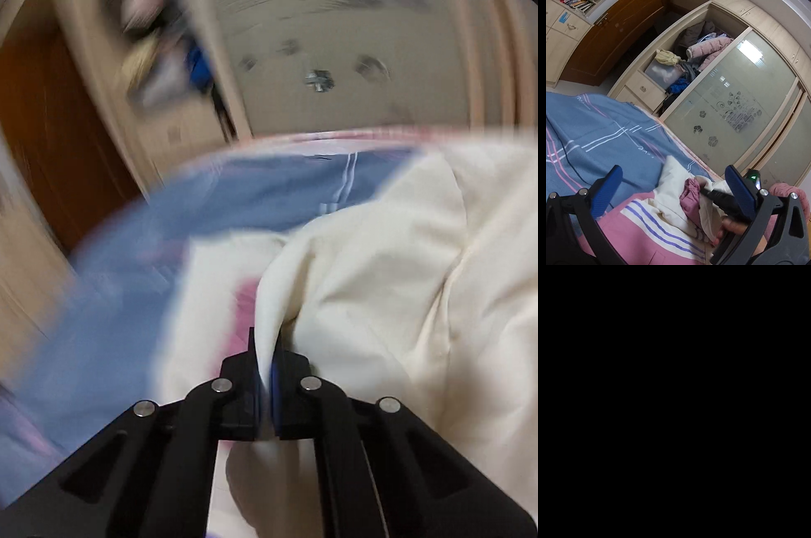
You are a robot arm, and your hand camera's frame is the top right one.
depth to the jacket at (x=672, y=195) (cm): 27.8
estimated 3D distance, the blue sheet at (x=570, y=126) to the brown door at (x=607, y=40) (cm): 173.2
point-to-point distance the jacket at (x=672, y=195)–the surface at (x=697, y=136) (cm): 82.8
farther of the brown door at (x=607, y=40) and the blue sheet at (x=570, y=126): brown door
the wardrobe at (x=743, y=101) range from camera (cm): 98.7
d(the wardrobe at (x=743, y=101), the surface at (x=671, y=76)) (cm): 70.7
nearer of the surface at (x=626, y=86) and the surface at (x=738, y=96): surface at (x=738, y=96)
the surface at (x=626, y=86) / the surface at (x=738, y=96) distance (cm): 109.1
